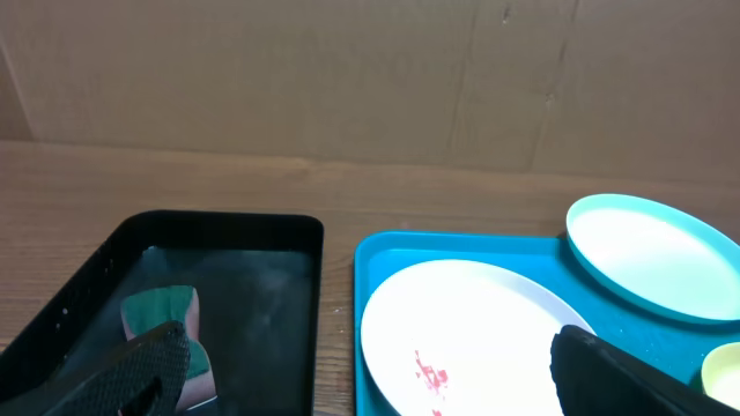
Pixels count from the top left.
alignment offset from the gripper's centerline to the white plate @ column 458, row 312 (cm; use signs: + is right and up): (+7.5, -15.2)
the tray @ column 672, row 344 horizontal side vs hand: right
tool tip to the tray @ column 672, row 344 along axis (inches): 6.5
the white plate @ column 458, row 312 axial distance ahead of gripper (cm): 18.2
